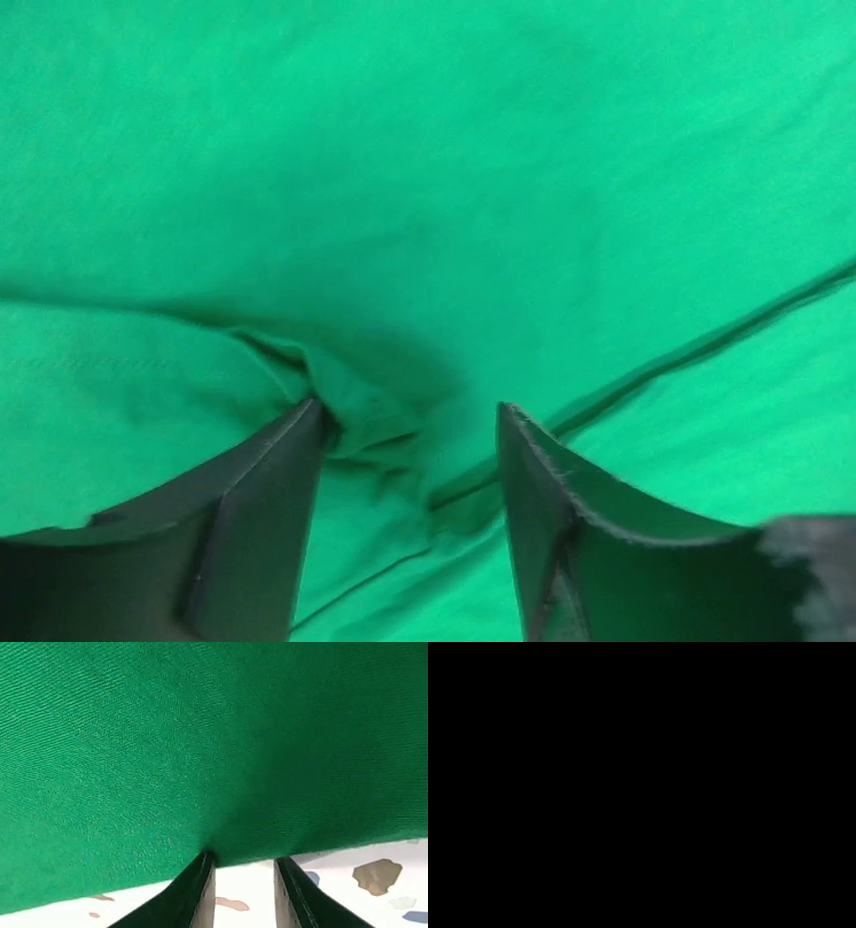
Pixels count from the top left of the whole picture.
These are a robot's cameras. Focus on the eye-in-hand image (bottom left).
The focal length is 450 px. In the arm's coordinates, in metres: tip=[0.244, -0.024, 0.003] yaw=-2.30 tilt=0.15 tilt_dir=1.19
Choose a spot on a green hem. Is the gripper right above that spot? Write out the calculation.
Green hem: at (332, 756)
Going straight down, the gripper lands at: (243, 862)
Gap right in the picture ≈ 0.020 m
Gap up in the picture ≈ 0.058 m
Picture right, in the arm's axes = (cos(yaw), sin(yaw)) = (cos(-2.30), sin(-2.30)) = (-0.666, -0.746)
Picture up, in the arm's axes = (-sin(yaw), cos(yaw)) = (0.746, -0.666)
Move = gap right × picture right + gap up × picture up = 0.020 × (-0.666, -0.746) + 0.058 × (0.746, -0.666) = (0.030, -0.054) m
Target = tip + move = (0.244, -0.024) + (0.030, -0.054) = (0.274, -0.078) m
Length of the move = √(0.030² + (-0.054)²) = 0.062 m
Lined up (within 0.02 m)? 0.062 ≥ 0.02, so no
